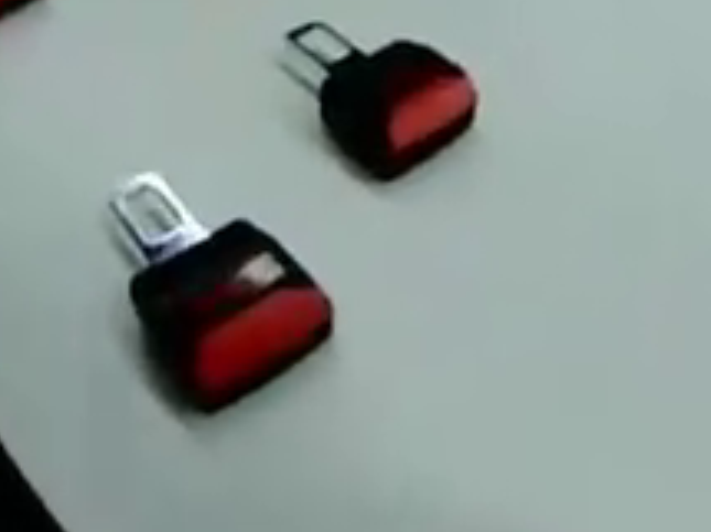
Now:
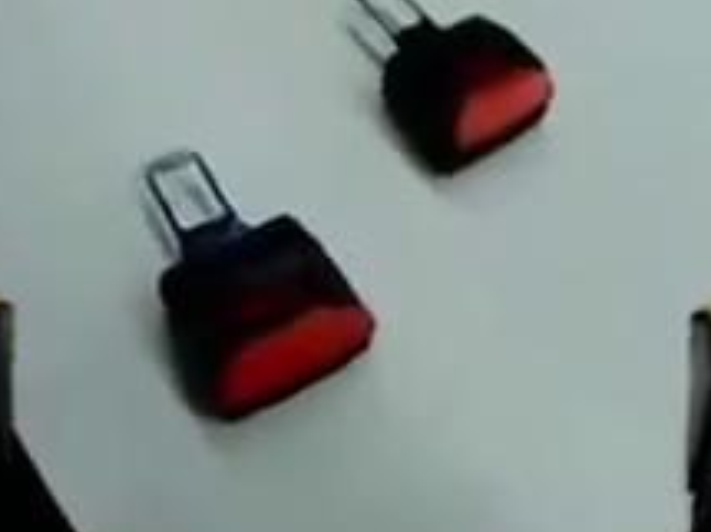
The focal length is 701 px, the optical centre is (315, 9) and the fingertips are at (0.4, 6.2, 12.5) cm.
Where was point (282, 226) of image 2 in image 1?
[237, 228]
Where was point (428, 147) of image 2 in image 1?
[365, 157]
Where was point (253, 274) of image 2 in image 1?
[212, 272]
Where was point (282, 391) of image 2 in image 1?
[255, 380]
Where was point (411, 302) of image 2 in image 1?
[365, 293]
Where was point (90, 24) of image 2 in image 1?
[49, 86]
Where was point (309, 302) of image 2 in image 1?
[267, 290]
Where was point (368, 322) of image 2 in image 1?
[326, 304]
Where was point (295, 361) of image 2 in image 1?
[262, 348]
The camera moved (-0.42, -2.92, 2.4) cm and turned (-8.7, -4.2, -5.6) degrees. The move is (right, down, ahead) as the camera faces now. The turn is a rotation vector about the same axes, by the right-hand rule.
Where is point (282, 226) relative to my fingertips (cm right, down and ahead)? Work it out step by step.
In image 1: (237, 228)
Lens distortion: small
Corrected for the turn = (237, 228) rotated by (8.7, 4.2, 5.6) degrees = (275, 109)
Shift in y = 109 − 226 = -117 px
Pixels from centre = 109 − 9 = 100 px
Depth = (focal length × move down − pixels from centre × move ahead) ÷ shift = (701 × (-2.92) − 100 × 2.4) ÷ (-117) = (-2046.92 − 240) ÷ (-117) = -2286.92 ÷ (-117) = 19.5 cm
Right of the camera ≈ -1.0 cm
Down from the camera ≈ 6.3 cm
From the fingertips = (right, down, depth) − fingertips = (-1.0, 6.3, 19.5) − (0.4, 6.2, 12.5) = (-1.4, 0.1, 7.0) cm
Between the fingers? no
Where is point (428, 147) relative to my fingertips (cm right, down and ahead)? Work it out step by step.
In image 1: (365, 157)
Lens distortion: small
Corrected for the turn = (365, 157) rotated by (8.7, 4.2, 5.6) degrees = (406, 56)
Shift in y = 56 − 147 = -91 px
Pixels from centre = 56 − 9 = 47 px
Depth = (focal length × move down − pixels from centre × move ahead) ÷ shift = (701 × (-2.92) − 47 × 2.4) ÷ (-91) = (-2046.92 − 112.8) ÷ (-91) = -2159.72 ÷ (-91) = 23.7 cm
Right of the camera ≈ 3.9 cm
Down from the camera ≈ 4.8 cm
From the fingertips = (right, down, depth) − fingertips = (3.9, 4.8, 23.7) − (0.4, 6.2, 12.5) = (3.5, -1.4, 11.2) cm
Between the fingers? no
